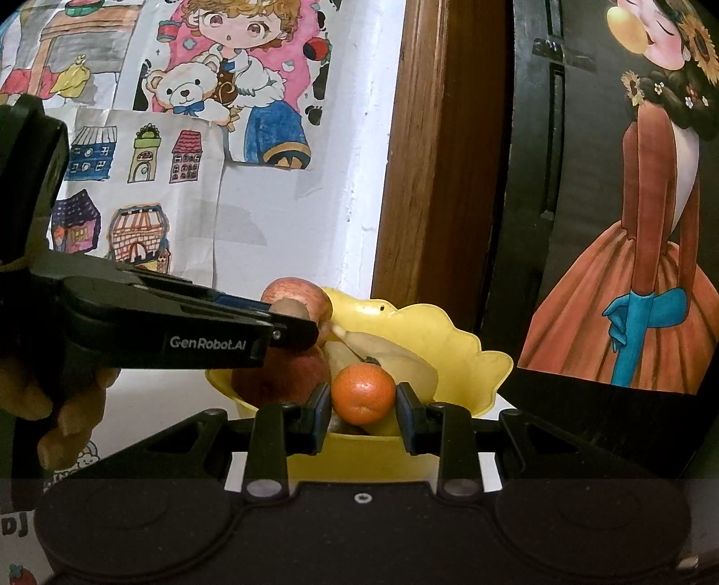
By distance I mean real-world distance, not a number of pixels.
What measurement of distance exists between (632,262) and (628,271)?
2.1 cm

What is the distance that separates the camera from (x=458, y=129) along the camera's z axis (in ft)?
1.393

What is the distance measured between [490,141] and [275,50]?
0.377m

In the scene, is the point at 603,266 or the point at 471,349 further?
the point at 603,266

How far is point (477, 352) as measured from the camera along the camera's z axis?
10.31 inches

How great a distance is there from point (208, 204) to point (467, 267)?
0.419 metres

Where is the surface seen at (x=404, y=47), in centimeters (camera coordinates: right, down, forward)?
(6.3, -39.2, 38.9)

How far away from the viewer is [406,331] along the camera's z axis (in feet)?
1.049

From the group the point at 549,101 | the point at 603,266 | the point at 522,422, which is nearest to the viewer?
the point at 522,422

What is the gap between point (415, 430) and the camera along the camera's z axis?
0.095 meters

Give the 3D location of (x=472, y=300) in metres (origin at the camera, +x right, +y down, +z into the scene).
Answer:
(0.207, -0.018, 0.610)

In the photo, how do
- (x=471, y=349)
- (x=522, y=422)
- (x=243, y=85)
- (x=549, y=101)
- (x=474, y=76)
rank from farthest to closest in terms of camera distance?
(x=549, y=101) → (x=474, y=76) → (x=243, y=85) → (x=471, y=349) → (x=522, y=422)

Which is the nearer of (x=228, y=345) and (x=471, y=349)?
(x=228, y=345)

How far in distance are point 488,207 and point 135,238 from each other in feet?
1.797

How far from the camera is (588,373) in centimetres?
60.5

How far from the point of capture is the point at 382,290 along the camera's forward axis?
0.495 m

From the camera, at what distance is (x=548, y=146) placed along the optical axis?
1.658 ft

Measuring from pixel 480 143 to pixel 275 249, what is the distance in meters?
0.366

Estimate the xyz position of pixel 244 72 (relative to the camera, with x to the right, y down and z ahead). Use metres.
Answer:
(-0.146, -0.294, 0.322)

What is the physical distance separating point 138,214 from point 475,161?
0.483 m

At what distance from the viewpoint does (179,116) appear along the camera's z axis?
0.287 metres

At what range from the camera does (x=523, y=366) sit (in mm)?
639

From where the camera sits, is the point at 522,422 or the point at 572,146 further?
the point at 572,146
